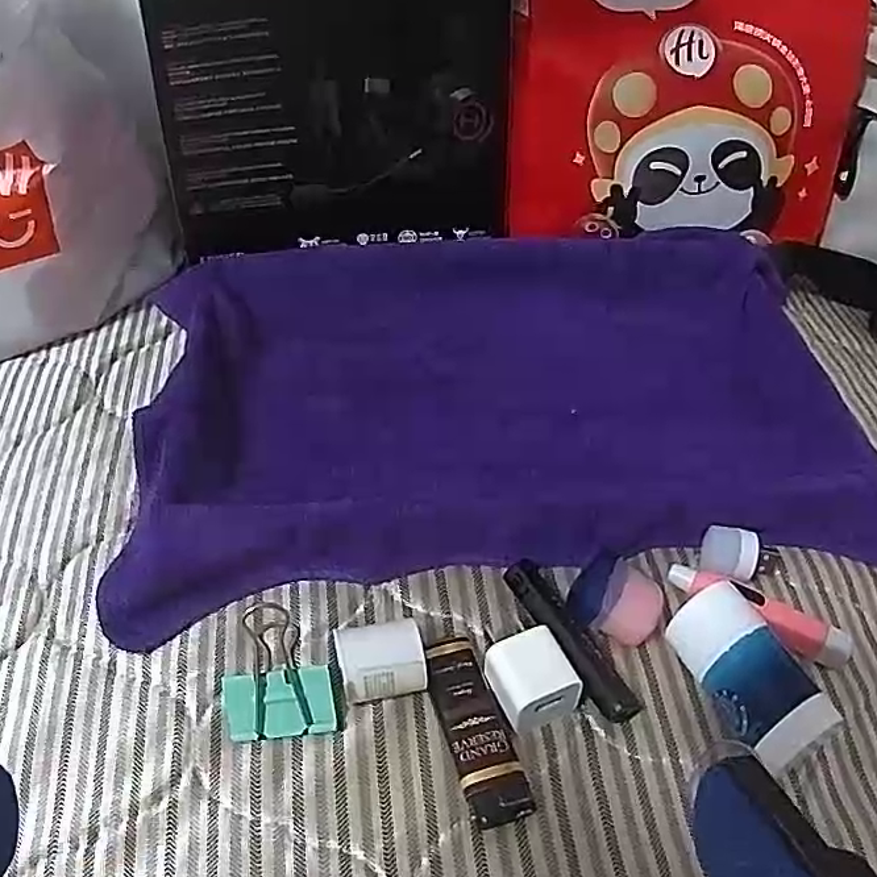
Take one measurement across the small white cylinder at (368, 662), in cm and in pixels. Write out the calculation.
Actual size ≈ 3.2 cm
Edges: (338, 668), (425, 653)
Size in the image = √((425 - 338)² + (668 - 653)²) = 88 px
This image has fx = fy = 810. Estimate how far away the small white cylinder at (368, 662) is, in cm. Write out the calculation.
Distance from the camera = focal length · actual size / size in the image = 810 · 3.2 / 88 = 29.5 cm
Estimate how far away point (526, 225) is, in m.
0.482
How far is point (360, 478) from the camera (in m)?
0.379
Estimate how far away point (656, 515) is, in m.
0.326
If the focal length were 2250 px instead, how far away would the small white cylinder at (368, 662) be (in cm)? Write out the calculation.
Distance from the camera = focal length · actual size / size in the image = 2250 · 3.2 / 88 = 81.8 cm
